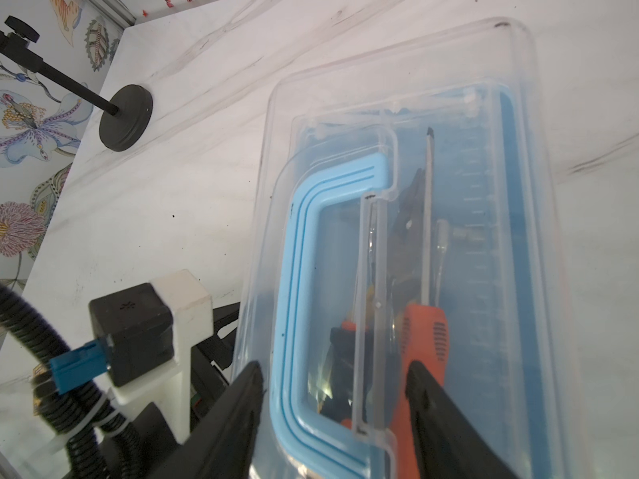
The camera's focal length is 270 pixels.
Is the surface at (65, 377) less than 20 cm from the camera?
yes
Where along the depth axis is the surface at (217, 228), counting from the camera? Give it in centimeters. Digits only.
33.4
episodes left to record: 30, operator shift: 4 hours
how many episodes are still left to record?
there are 30 episodes left to record.
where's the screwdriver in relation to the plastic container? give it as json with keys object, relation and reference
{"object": "screwdriver", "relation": "in", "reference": "plastic container"}
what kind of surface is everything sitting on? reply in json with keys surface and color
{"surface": "marble-look tabletop", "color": "white"}
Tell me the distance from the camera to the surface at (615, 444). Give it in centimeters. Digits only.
15.9
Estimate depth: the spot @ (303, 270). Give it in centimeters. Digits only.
13.4
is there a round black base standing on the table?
yes, there is
